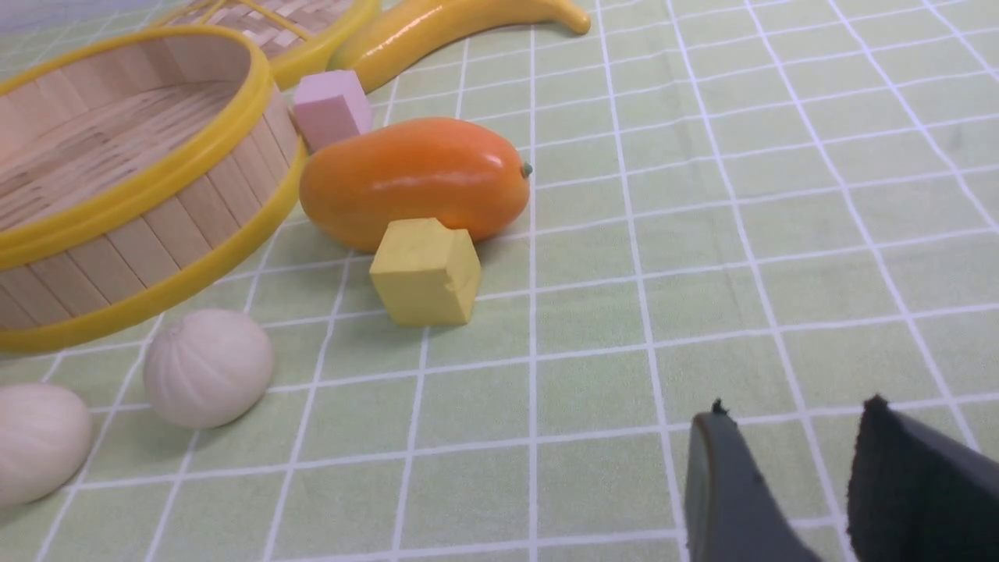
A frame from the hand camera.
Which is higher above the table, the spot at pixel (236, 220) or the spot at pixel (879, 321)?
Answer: spot at pixel (236, 220)
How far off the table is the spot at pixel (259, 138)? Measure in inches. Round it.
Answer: 2
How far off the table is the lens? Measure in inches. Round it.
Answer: 9
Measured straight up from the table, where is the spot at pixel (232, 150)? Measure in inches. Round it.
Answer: 2
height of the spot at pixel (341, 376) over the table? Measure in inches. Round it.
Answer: 0
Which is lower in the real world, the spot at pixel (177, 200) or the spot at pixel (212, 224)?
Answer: spot at pixel (212, 224)
